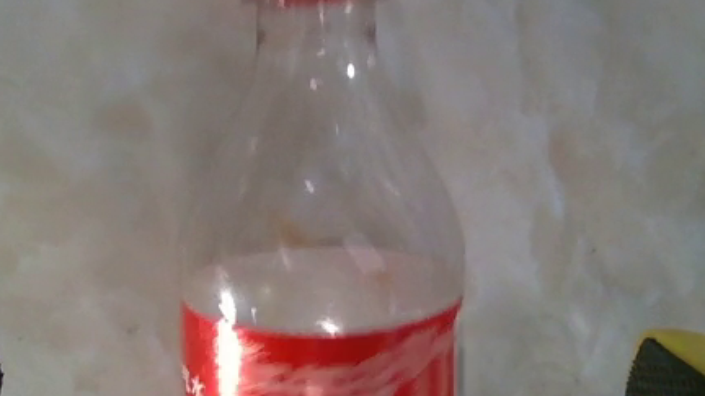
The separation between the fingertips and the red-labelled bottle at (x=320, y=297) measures 31mm.
